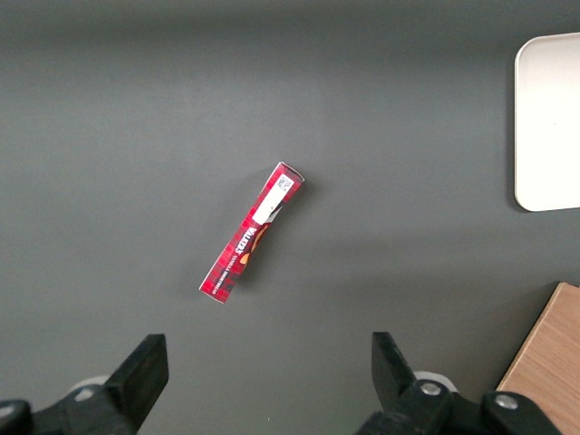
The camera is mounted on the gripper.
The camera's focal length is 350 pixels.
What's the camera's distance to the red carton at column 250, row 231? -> 49.6 centimetres.
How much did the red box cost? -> I can't tell its price from the photo.
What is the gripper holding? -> Nothing
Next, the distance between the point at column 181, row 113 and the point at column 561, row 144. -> 59.5 centimetres.
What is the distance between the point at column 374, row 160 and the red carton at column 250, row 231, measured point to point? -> 22.4 centimetres.
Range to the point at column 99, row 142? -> 54.7 centimetres.
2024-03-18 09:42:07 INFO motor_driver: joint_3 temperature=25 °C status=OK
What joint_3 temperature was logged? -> 25 °C
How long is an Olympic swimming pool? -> An Olympic swimming pool is 50 metres long.
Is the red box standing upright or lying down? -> Lying down
